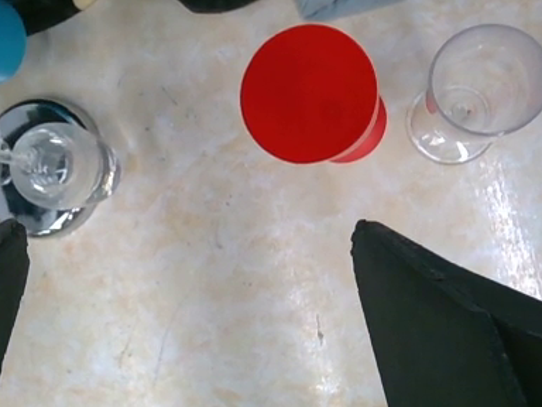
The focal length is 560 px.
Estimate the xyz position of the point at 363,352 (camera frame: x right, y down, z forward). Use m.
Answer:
(0.078, 0.126, 0.498)

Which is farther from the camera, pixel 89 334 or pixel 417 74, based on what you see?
pixel 89 334

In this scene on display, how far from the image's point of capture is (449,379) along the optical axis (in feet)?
0.332

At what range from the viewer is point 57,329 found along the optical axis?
0.565 meters

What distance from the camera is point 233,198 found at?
51.6 centimetres

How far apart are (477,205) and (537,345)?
41.7 centimetres

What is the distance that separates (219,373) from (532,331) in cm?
47.5

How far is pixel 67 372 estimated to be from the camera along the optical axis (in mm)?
564

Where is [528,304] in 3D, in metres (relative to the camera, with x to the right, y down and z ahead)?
(0.042, 0.016, 0.097)

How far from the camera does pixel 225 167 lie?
20.35 inches

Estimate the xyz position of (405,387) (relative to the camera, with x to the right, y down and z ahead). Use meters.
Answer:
(0.027, 0.038, 0.121)

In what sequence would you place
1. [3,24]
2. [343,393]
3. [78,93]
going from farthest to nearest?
[78,93]
[343,393]
[3,24]

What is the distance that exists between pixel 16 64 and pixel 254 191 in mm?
244

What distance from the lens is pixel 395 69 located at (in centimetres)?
48.0

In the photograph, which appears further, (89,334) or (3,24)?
(89,334)

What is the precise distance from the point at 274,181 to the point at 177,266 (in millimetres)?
125

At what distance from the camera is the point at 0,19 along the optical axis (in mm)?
444

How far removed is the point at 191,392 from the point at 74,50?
36.0 cm

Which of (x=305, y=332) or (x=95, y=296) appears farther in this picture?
(x=95, y=296)

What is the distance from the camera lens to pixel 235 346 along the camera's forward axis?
52.3 centimetres

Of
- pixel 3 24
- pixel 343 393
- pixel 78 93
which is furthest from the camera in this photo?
pixel 78 93

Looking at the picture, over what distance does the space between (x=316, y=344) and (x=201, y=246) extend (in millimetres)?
135

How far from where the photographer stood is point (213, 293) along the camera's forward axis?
0.525m
